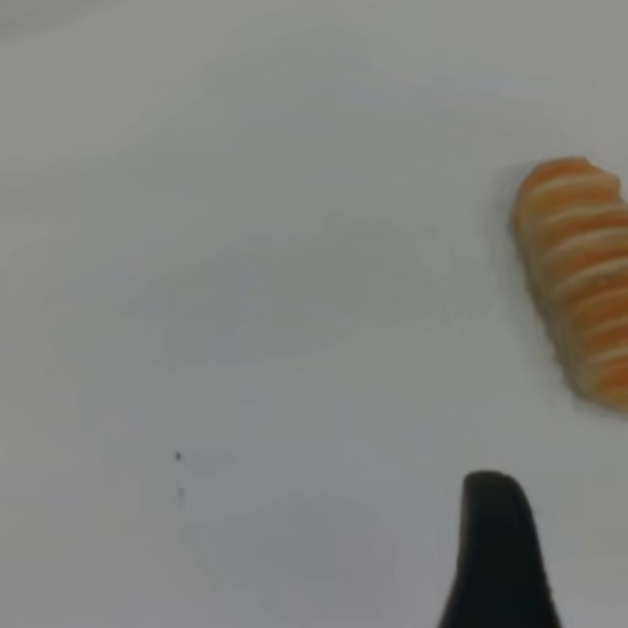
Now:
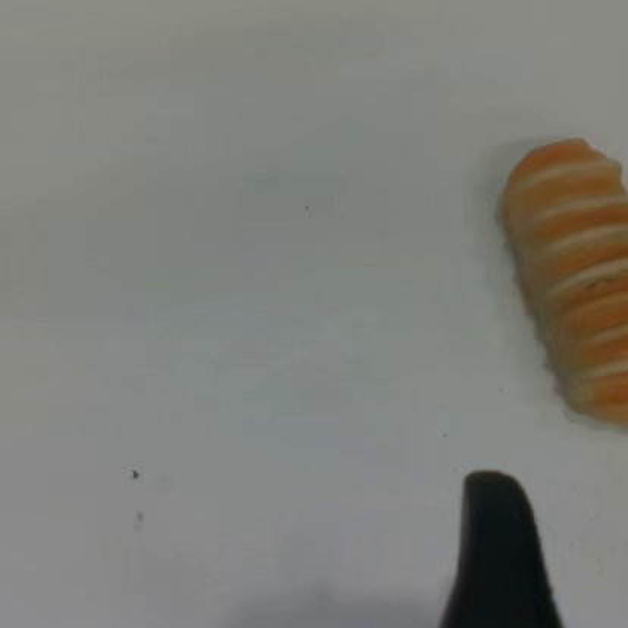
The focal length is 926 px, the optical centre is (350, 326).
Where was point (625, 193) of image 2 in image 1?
[623, 202]
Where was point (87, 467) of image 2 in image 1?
[134, 454]
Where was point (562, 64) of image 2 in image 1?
[564, 93]
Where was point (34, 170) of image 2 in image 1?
[88, 193]
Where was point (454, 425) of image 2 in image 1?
[470, 413]
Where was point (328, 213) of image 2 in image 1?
[353, 226]
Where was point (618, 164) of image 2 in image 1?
[616, 178]
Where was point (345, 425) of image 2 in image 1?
[369, 414]
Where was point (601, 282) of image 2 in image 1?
[602, 279]
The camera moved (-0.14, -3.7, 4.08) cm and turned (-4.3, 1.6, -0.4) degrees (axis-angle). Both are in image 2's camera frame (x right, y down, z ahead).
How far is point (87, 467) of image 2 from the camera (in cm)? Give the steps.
Match in image 1: (134, 454)
Lens distortion: small
With the camera's turn undone = (134, 454) rotated by (4.3, -1.6, 0.4) degrees = (108, 383)
Disparity in y = 383 - 467 = -84 px
Pixels from centre = 383 - 326 = 57 px
Depth = (focal length * move down - pixels from centre * move ahead) / disparity = (926 * (-3.7) - 57 * 4.08) / (-84) = (-3426.2 - 232.56) / (-84) = -3658.76 / (-84) = 43.6 cm
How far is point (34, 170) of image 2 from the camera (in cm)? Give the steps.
Match in image 1: (88, 193)
Lens distortion: small
With the camera's turn undone = (88, 193) rotated by (4.3, -1.6, 0.4) degrees = (57, 118)
Disparity in y = 118 - 170 = -52 px
Pixels from centre = 118 - 326 = -208 px
Depth = (focal length * move down - pixels from centre * move ahead) / disparity = (926 * (-3.7) - (-208) * 4.08) / (-52) = (-3426.2 - (-848.64)) / (-52) = -2577.56 / (-52) = 49.6 cm
